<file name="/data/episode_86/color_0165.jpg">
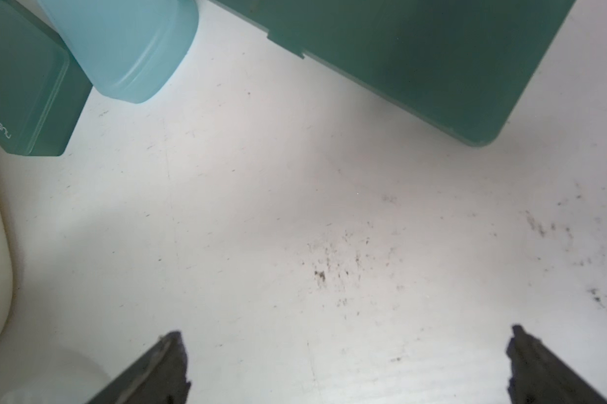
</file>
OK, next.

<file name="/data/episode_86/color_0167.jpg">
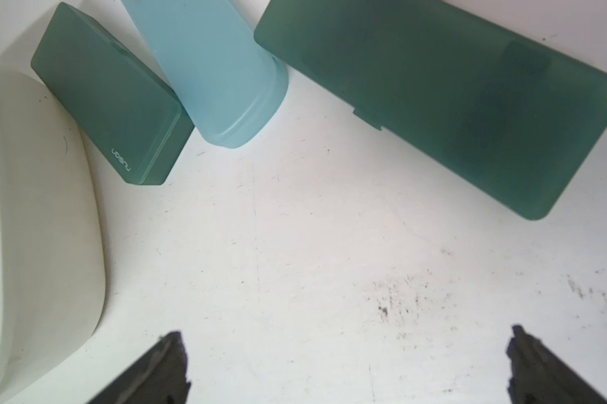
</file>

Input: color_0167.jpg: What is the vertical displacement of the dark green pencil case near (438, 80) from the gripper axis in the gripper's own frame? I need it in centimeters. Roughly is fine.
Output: 5 cm up
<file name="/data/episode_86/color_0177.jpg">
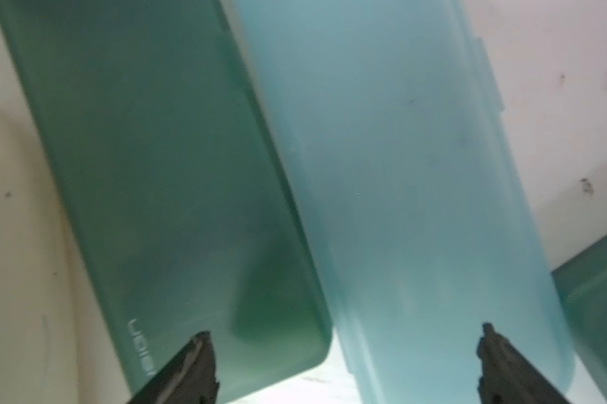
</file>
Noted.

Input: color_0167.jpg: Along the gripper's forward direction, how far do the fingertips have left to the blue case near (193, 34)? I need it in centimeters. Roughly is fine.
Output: ~20 cm
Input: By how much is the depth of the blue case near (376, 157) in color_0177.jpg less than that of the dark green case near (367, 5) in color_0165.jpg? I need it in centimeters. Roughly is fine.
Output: 2 cm
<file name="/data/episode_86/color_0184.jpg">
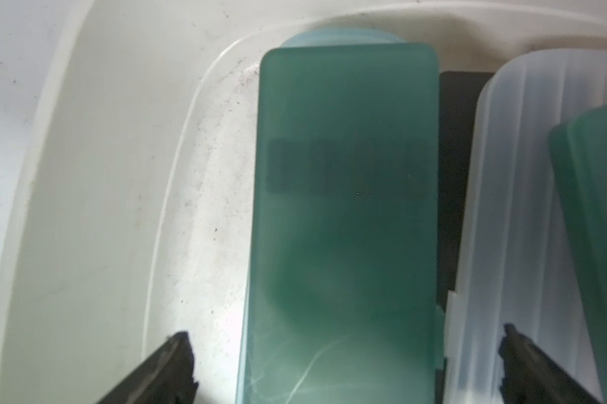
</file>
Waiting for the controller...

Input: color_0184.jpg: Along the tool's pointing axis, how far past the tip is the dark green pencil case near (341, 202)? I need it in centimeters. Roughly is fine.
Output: ~4 cm
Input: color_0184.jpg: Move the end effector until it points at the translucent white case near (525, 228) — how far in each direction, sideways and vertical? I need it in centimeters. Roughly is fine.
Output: 7 cm right and 1 cm up
